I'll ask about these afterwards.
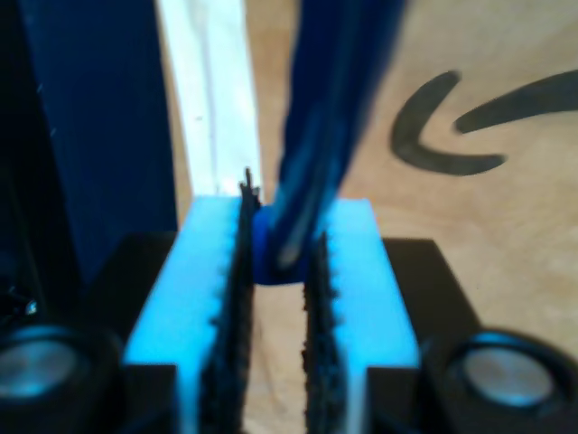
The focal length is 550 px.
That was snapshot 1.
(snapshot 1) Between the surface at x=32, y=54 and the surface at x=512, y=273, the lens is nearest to the surface at x=512, y=273.
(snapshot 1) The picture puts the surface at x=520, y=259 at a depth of 27.2 cm.
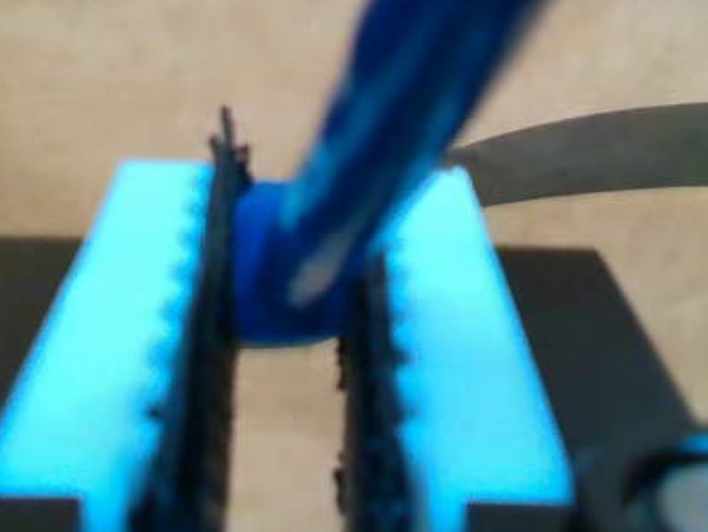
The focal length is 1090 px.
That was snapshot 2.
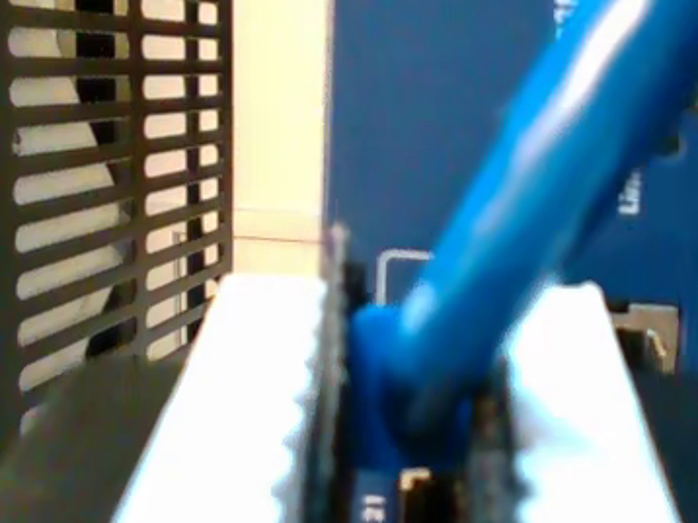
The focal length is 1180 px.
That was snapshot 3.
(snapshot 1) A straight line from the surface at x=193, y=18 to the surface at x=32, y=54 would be 14.1 cm long.
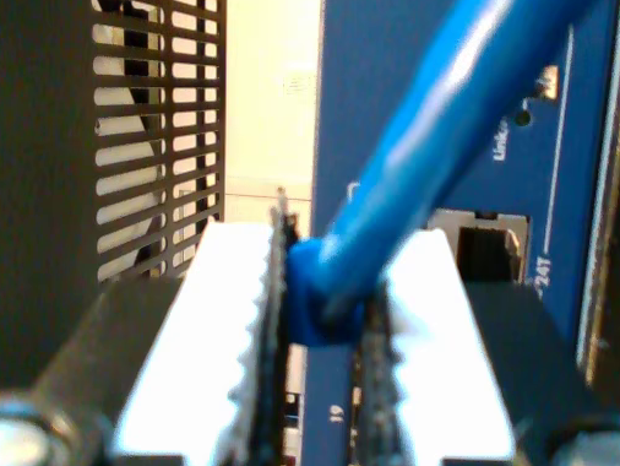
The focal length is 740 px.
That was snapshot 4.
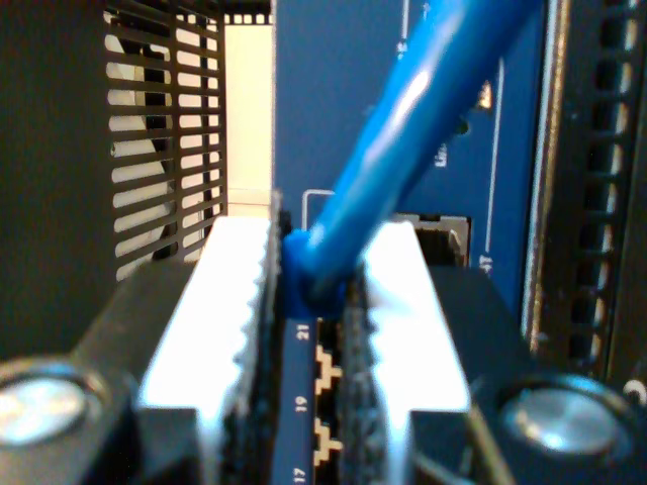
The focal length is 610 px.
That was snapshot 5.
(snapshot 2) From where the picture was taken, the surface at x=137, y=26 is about 26.4 cm away.
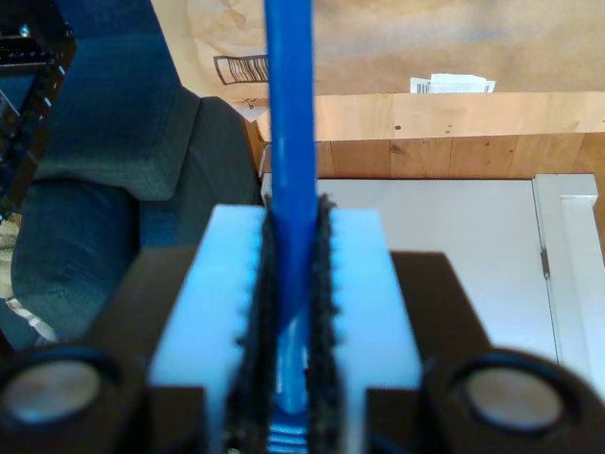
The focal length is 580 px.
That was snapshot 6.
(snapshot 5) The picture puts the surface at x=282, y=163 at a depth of 11.2 cm.
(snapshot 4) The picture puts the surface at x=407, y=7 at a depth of 11.7 cm.
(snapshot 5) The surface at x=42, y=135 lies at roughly 30.8 cm from the camera.
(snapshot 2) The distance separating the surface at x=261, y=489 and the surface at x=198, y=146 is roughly 11.7 cm.
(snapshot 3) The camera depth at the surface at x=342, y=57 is 11.7 cm.
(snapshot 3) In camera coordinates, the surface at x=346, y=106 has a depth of 11.8 cm.
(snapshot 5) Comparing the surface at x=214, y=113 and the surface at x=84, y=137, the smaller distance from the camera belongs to the surface at x=84, y=137.
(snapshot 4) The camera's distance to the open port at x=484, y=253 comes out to 12.3 cm.
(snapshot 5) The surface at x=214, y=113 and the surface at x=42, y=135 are 24.7 cm apart.
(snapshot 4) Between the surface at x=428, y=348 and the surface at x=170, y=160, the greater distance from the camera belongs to the surface at x=170, y=160.
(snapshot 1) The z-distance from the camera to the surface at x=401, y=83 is 24.8 cm.
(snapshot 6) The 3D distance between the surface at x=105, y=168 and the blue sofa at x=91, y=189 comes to 5.2 cm.
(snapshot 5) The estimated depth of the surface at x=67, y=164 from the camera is 32.7 cm.
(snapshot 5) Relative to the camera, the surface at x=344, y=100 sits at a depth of 10.7 cm.
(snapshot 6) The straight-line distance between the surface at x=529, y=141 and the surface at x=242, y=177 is 91.0 cm.
